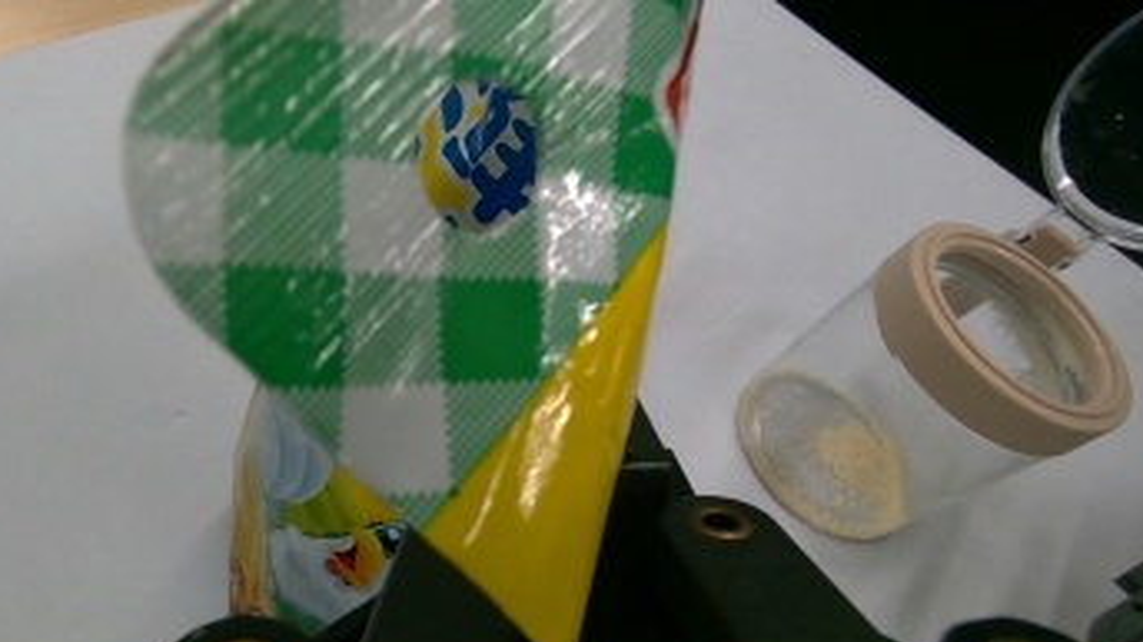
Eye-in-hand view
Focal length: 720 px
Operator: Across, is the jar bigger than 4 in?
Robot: No.
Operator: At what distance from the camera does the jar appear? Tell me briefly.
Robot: Close to 8 in.
